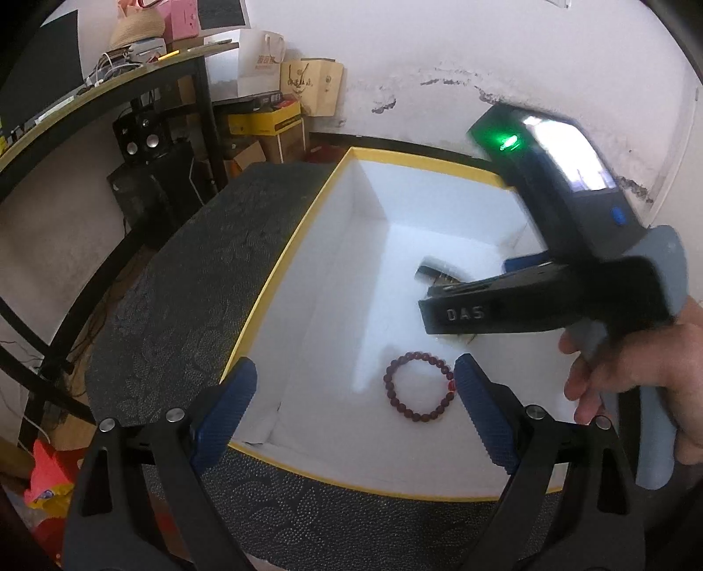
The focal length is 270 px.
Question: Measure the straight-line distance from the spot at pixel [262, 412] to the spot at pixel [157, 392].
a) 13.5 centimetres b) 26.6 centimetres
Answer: a

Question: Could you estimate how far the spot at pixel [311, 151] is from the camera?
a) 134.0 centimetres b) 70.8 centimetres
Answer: a

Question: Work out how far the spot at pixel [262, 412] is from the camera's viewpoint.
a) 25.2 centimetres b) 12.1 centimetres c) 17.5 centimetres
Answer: c

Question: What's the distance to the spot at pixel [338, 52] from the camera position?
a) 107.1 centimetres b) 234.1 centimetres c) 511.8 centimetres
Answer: a

